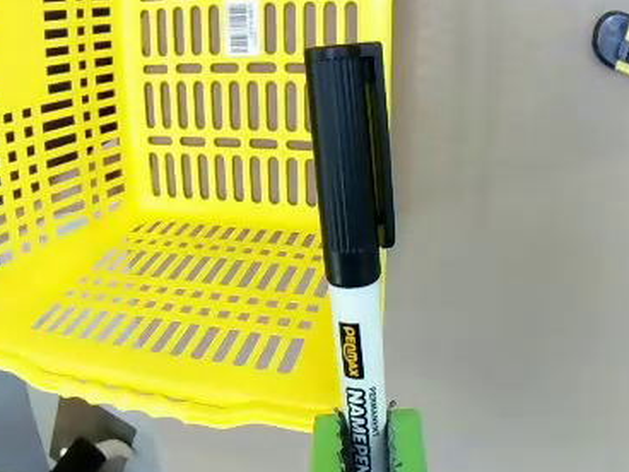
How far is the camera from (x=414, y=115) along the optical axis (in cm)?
40.4

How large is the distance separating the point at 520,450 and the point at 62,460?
166.3cm

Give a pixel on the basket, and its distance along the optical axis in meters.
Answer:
[9,69], 0.334 meters

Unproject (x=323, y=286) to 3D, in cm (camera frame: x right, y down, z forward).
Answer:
(0.6, 3.0, 36.8)

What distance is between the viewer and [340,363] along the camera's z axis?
13.0 cm

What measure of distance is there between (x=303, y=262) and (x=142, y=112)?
0.573ft

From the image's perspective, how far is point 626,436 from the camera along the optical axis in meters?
0.44

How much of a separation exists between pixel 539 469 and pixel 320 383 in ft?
0.95

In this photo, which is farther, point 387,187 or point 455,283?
point 455,283

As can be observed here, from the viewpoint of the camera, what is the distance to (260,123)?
16.84 inches

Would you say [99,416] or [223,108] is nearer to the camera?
[223,108]

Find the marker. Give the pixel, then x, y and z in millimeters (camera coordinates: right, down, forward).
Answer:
(358, 293), at (9, 11, 122)

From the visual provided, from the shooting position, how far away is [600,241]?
39.7 cm

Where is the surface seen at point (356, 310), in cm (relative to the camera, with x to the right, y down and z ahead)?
(0.8, 1.5, 12.3)

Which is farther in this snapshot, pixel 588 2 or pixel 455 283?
pixel 455 283

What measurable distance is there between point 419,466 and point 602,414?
0.39 metres

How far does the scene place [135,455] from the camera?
1.84 meters

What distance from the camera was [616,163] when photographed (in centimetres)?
37.7

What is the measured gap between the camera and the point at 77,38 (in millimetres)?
385
